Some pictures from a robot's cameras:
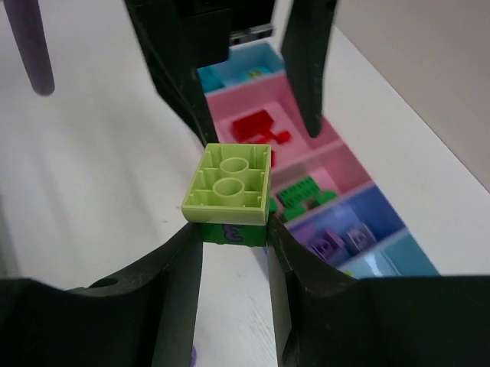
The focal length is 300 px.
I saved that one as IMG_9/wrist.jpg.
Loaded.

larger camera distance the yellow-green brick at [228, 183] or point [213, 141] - Point [213, 141].
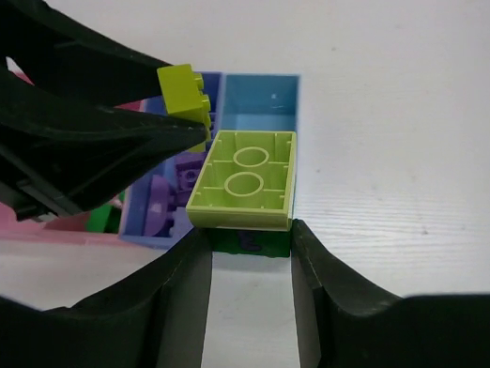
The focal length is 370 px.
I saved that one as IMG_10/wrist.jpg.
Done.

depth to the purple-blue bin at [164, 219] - 14.3 inches.
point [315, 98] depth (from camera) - 16.5 inches.
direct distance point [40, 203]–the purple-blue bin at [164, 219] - 7.2 inches.
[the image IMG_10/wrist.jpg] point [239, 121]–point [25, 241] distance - 10.5 inches.
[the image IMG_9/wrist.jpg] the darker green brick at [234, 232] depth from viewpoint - 5.2 inches.
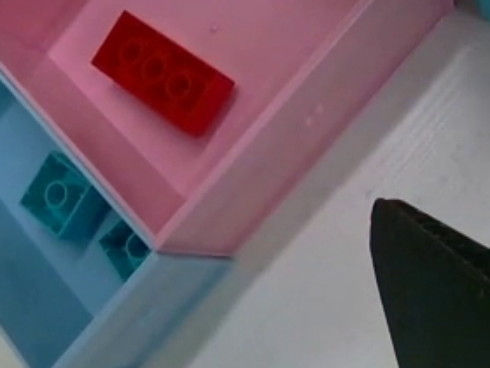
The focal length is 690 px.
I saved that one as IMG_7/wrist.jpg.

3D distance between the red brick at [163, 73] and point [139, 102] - 1.2 inches.
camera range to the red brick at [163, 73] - 12.6 inches.
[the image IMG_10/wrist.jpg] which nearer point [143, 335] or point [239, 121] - Point [143, 335].
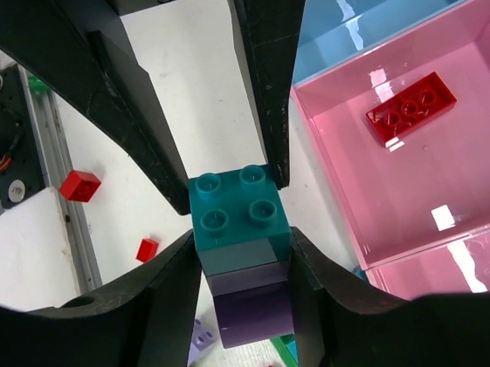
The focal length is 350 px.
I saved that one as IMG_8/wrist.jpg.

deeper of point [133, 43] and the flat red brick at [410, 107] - Point [133, 43].
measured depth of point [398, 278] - 11.4 inches.
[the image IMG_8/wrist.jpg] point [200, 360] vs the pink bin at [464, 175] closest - The pink bin at [464, 175].
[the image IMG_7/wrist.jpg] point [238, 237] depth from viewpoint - 12.1 inches.
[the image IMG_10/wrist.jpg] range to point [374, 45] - 16.9 inches.
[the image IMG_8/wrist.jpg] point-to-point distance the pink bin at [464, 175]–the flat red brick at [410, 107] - 2.9 inches.
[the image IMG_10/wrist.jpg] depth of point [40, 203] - 7.3 inches.
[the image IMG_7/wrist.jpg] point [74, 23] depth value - 14.3 inches.
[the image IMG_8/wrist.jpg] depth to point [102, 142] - 17.0 inches.
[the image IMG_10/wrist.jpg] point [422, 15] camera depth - 17.1 inches.
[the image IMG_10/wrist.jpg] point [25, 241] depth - 16.2 inches.
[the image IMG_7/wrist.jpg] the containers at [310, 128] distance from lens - 11.0 inches.
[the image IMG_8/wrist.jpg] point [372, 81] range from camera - 11.9 inches.
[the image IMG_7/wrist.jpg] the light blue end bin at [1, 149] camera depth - 14.6 inches.
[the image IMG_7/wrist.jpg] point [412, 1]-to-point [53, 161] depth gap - 2.9 inches.
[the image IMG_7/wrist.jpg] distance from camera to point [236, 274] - 12.5 inches.
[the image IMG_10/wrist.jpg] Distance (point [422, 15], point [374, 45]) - 2.9 inches.
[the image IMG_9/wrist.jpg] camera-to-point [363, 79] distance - 24.0 inches.
